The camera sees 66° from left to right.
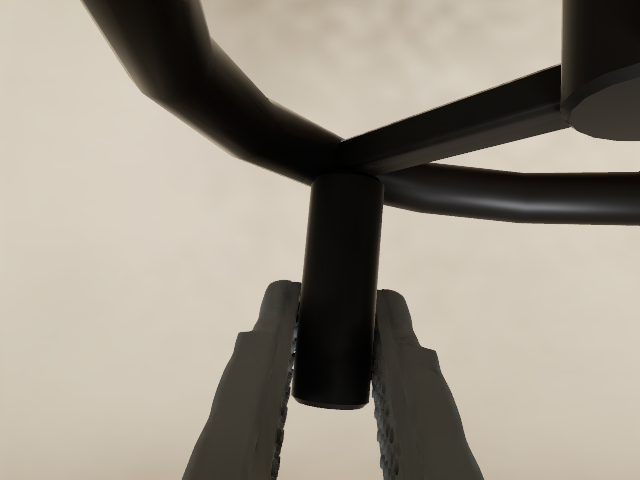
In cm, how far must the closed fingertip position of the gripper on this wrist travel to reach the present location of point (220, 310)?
17.3

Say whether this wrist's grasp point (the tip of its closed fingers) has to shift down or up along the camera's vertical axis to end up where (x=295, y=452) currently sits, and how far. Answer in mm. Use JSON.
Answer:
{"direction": "down", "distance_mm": 112}

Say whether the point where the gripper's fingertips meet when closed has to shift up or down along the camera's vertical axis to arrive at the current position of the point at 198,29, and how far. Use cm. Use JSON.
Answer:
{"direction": "up", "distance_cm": 5.8}

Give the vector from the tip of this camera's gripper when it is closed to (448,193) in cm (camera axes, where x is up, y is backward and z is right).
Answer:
(3.8, 0.3, 3.8)

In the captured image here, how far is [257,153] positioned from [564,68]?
71 mm

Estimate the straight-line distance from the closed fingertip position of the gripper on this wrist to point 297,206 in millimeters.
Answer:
178

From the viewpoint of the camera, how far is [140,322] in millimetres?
319

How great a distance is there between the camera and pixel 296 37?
1.171ft

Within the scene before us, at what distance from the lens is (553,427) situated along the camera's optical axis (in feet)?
1.07

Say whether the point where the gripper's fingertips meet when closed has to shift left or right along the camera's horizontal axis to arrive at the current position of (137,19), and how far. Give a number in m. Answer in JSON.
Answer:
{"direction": "left", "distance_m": 0.031}

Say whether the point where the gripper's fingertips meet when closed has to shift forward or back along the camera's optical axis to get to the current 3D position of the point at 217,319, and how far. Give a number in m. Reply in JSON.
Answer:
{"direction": "forward", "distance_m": 0.156}

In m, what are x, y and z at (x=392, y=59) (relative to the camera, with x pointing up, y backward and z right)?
(0.131, -0.360, 0.053)

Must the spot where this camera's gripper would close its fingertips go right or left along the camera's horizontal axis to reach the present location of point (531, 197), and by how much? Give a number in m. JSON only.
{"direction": "right", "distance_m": 0.066}

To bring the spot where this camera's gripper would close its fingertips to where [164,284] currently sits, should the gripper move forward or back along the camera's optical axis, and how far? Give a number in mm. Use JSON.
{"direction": "forward", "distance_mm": 157}

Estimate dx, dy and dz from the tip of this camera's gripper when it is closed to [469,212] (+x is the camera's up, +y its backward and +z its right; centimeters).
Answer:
(3.2, -0.1, 4.6)

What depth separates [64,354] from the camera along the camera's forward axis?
312 mm

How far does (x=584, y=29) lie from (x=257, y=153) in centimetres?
7.6

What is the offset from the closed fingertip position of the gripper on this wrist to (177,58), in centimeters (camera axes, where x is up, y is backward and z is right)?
(5.4, 8.3, -2.9)

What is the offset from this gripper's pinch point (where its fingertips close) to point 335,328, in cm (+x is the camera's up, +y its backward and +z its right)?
(-0.1, 3.5, -0.1)

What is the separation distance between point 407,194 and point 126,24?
0.349 feet
